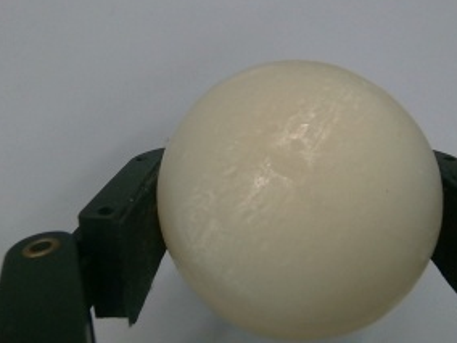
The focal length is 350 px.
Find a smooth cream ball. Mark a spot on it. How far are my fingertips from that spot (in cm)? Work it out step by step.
Where the fingertips would meet: pixel (284, 173), depth ≈ 11.4 cm
Smooth cream ball: pixel (300, 182), depth ≈ 6.7 cm
Forward = object depth − fingertip depth = 6.7 − 11.4 = -4.7 cm
Right of the fingertips ≈ -0.1 cm
Down from the fingertips ≈ -0.1 cm
Straight-line distance = √(forward² + right² + down²) = √((-4.7)² + (-0.1)² + (-0.1)²) = 4.7 cm
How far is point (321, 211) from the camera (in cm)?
6.6
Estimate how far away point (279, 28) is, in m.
0.204
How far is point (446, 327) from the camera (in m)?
0.134
